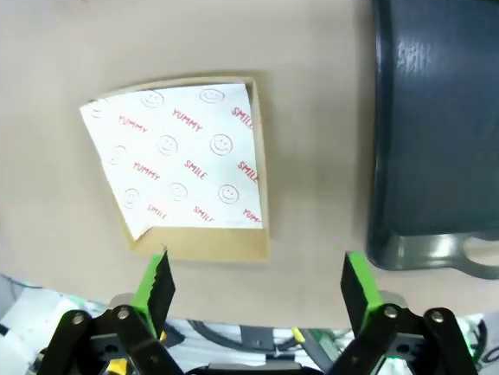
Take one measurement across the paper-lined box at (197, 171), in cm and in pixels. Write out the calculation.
Actual span ≈ 13.0 cm
Edge pixels: (108, 180), (265, 165)
Span in pixels = √((265 - 108)² + (180 - 165)²) = 158 px
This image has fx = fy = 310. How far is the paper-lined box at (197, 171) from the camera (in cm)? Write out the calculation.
Depth = focal length × actual span / span in pixels = 310 × 13.0 / 158 = 25.5 cm
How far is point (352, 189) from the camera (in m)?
0.242
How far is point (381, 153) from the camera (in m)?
0.202
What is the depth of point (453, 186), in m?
0.222
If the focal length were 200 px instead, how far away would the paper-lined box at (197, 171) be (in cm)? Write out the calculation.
Depth = focal length × actual span / span in pixels = 200 × 13.0 / 158 = 16.5 cm
